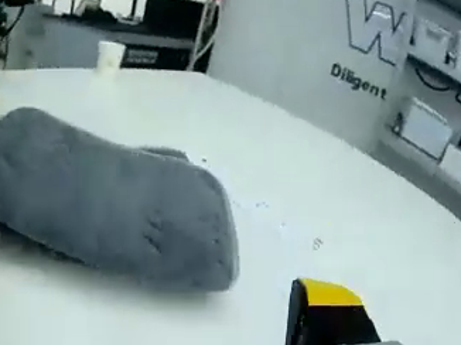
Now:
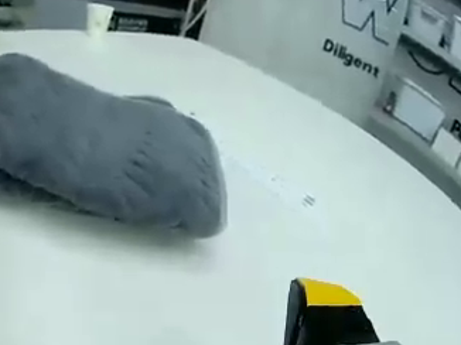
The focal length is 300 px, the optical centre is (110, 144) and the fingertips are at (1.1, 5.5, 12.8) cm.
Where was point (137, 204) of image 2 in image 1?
[151, 264]
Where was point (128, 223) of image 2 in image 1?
[143, 284]
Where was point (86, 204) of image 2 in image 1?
[102, 264]
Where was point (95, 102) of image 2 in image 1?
[108, 157]
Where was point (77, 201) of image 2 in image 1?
[92, 262]
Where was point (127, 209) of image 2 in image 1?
[142, 270]
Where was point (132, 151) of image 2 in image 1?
[145, 209]
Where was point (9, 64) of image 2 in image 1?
[21, 120]
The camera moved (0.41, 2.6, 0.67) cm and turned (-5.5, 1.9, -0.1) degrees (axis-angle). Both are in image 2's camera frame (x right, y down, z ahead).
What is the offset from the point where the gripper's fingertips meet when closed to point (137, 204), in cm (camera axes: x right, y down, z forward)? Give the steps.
In image 1: (151, 264)
Lens distortion: too large to triangulate
Depth ≈ 20.2 cm
Right of the camera = (x - centre x) × depth / focal length = (137 - 110) × 20.2 / 300 = 1.8 cm
Down from the camera = (y - centre y) × depth / focal length = (204 - 144) × 20.2 / 300 = 4.0 cm
Offset = (right, down, depth) - fingertips = (1.8, 4.0, 20.2) - (1.1, 5.5, 12.8) = (0.7, -1.5, 7.4) cm
Between the fingers? no
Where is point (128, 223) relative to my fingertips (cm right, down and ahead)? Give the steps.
In image 1: (143, 284)
Lens distortion: too large to triangulate
Depth ≈ 21.1 cm
Right of the camera = (x - centre x) × depth / focal length = (128 - 110) × 21.1 / 300 = 1.3 cm
Down from the camera = (y - centre y) × depth / focal length = (223 - 144) × 21.1 / 300 = 5.6 cm
Offset = (right, down, depth) - fingertips = (1.3, 5.6, 21.1) - (1.1, 5.5, 12.8) = (0.2, 0.1, 8.3) cm
Between the fingers? no
